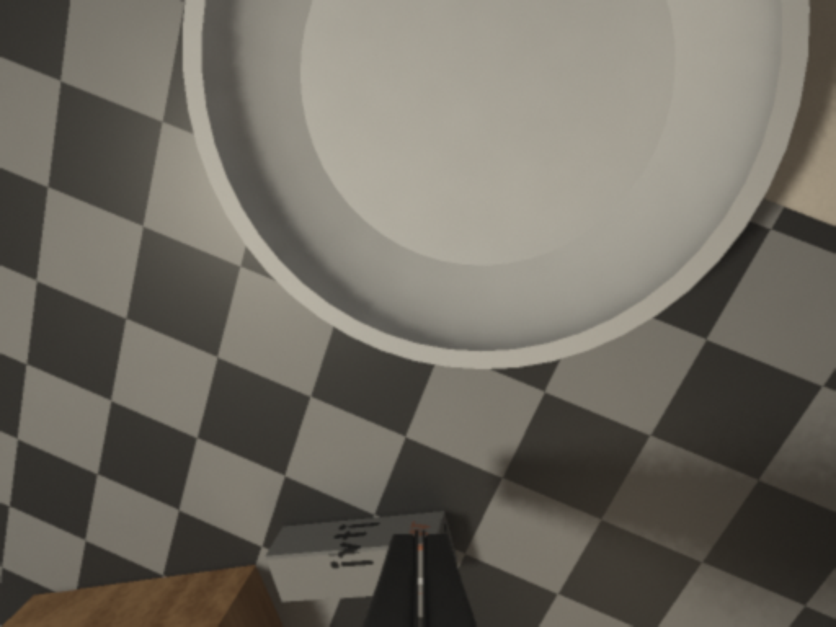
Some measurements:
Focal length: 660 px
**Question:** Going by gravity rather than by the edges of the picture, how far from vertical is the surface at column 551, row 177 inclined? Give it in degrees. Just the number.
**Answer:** 90

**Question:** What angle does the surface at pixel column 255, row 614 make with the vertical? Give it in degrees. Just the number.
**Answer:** 0

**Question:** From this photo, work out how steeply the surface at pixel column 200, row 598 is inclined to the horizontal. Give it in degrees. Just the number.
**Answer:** 90

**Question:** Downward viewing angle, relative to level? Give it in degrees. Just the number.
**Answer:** 67

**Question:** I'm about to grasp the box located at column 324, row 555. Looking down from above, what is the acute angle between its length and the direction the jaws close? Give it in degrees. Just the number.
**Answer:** 14

